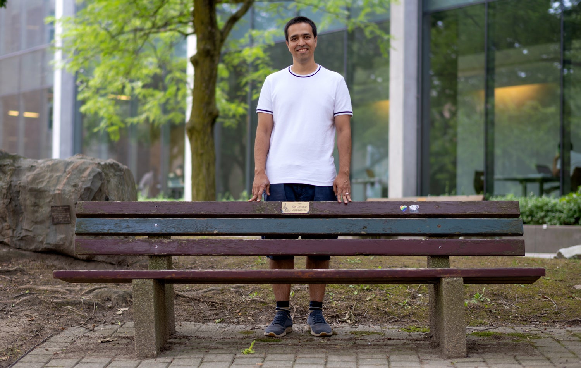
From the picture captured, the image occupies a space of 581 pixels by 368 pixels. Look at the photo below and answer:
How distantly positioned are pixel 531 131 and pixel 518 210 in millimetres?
9760

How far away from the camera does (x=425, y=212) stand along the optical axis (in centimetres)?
345

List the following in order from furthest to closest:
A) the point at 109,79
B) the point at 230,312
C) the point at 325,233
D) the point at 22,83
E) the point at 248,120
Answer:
the point at 22,83 > the point at 248,120 > the point at 109,79 > the point at 230,312 > the point at 325,233

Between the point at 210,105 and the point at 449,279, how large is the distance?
20.4 ft

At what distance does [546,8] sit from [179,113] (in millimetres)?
8595

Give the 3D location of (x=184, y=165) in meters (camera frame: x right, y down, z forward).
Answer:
(-3.14, -0.53, 17.50)

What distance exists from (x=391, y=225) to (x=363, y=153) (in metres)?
10.9

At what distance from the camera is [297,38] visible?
12.3 feet

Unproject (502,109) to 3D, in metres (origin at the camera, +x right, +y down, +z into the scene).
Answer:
(4.58, -1.62, 12.76)

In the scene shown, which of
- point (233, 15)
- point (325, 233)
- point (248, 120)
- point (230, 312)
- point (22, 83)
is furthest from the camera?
point (22, 83)

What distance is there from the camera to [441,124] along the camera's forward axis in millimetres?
13281

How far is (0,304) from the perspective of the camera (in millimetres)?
4359

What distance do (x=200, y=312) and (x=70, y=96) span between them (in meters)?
17.6

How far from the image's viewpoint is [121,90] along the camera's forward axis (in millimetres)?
12711

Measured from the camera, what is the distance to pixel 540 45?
12.3m

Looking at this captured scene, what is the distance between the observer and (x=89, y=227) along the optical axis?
11.6 feet

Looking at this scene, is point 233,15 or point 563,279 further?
point 233,15

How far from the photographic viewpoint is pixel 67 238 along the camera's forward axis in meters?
5.34

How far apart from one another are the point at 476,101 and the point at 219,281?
10871mm

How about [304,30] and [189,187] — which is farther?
[189,187]

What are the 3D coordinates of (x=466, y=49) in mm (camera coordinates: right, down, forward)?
(3911, -2984, 13086)

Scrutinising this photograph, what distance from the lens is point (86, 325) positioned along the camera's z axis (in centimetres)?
413

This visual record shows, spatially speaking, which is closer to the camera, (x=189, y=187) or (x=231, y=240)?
(x=231, y=240)
